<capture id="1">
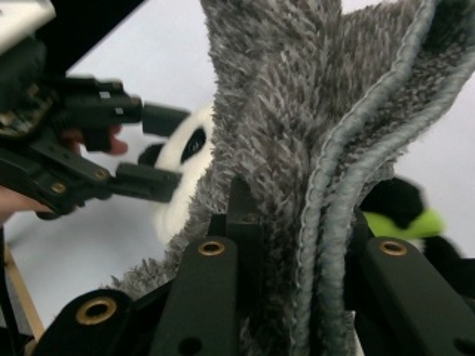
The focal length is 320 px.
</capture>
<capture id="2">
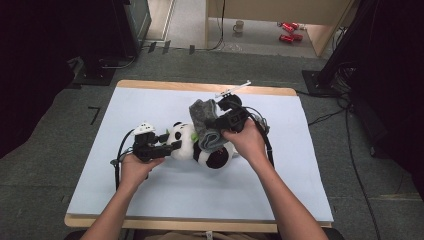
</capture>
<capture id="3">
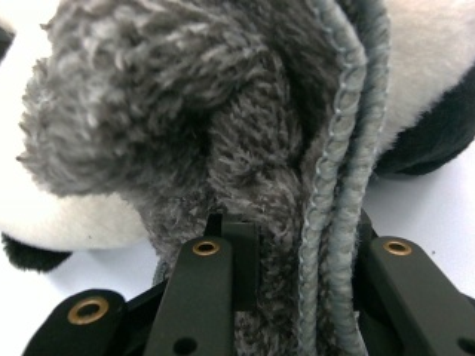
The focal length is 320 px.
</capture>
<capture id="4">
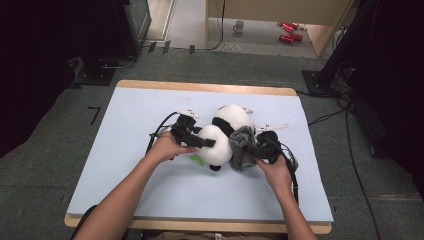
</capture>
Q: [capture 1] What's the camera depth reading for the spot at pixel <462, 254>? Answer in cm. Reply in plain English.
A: About 22.0cm.
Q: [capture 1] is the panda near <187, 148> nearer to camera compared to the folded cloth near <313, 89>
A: no
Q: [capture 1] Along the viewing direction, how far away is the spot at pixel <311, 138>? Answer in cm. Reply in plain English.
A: It's roughly 8.8cm from the lens.
